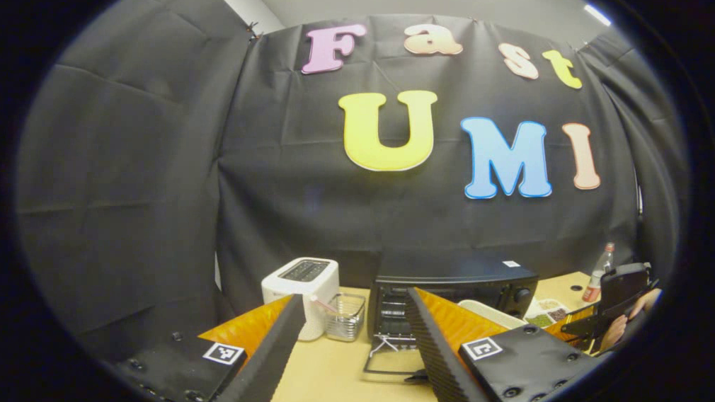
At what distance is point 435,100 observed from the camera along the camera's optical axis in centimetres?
72.9

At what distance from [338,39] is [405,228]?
3.493 feet

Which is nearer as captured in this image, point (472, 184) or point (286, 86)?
point (472, 184)

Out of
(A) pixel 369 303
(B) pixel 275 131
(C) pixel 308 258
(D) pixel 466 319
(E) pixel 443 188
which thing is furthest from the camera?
(B) pixel 275 131

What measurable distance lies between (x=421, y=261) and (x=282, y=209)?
54.1 cm

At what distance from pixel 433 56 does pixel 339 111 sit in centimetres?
51.6

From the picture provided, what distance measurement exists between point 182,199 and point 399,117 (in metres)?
0.85

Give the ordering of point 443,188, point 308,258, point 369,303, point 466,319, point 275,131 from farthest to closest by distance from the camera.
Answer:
point 275,131 > point 443,188 > point 308,258 > point 369,303 > point 466,319

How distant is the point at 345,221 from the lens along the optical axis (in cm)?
77.3

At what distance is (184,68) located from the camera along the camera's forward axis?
57.6 centimetres

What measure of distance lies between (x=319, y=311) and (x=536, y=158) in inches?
35.58

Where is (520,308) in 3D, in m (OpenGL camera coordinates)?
(0.363, -0.274, -0.347)

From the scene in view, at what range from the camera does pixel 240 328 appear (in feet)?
0.29

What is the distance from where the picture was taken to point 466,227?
70.1 centimetres

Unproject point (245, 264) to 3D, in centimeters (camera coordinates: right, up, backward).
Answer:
(-47.0, -30.9, -84.0)

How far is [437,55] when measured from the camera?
29.30 inches

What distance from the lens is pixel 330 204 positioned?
2.552 feet

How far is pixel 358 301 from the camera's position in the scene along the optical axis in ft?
1.76

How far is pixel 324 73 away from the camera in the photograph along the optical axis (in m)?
0.83

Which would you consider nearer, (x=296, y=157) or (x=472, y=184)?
(x=472, y=184)

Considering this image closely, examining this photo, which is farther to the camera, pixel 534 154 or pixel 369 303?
pixel 534 154

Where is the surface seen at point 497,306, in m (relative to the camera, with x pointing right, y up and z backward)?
(0.307, -0.264, -0.375)

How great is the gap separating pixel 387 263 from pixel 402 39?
1069mm
